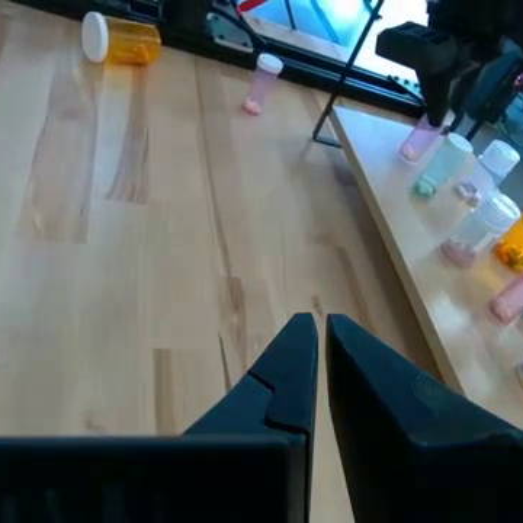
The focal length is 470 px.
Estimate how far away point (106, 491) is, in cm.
3.5
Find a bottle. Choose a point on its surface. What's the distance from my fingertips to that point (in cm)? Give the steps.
Where the fingertips would meet: pixel (329, 342), depth ~ 10.9 cm
Bottle: pixel (488, 220), depth ~ 38.5 cm
Ahead = object depth - fingertip depth = 38.5 - 10.9 = 27.6 cm
Right of the fingertips ~ 15.7 cm
Down from the fingertips ~ -5.3 cm
Straight-line distance = sqrt(ahead**2 + right**2 + down**2) = sqrt(27.6**2 + 15.7**2 + (-5.3)**2) = 32.2 cm
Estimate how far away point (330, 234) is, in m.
0.44
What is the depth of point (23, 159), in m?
0.35
